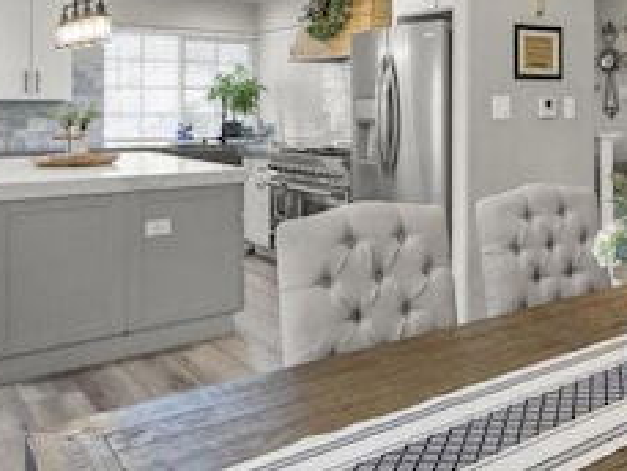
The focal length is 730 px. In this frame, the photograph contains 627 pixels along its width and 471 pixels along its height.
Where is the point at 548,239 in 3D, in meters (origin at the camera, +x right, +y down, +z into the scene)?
(0.75, 0.02, 2.25)

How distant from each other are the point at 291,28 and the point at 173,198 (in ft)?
12.0

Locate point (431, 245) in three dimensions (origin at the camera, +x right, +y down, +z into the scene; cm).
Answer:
(33, 2, 201)

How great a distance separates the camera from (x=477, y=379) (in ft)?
5.03

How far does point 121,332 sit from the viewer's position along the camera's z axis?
410 cm

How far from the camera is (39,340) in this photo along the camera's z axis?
391 cm

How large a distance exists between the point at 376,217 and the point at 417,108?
81.1 inches

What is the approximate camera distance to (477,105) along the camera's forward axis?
3551 millimetres

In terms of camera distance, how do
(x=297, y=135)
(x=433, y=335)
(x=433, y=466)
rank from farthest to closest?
(x=297, y=135) > (x=433, y=335) > (x=433, y=466)

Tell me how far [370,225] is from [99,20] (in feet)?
10.0

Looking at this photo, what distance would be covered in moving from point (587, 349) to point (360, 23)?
4103 millimetres

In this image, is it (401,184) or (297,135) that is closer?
(401,184)

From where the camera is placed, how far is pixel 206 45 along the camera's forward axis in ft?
26.0

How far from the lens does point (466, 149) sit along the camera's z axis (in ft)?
11.7

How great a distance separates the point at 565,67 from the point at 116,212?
2.44 metres

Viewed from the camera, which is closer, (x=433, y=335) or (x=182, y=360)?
(x=433, y=335)

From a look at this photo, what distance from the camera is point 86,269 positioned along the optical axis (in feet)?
13.0

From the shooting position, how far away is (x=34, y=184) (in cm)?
379

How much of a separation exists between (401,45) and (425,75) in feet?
1.00

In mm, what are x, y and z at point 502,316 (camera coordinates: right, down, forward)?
(516, 214, 1961)

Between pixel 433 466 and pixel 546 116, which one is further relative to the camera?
pixel 546 116

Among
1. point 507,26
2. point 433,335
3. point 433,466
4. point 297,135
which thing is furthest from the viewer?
point 297,135

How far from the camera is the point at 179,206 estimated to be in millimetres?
4138
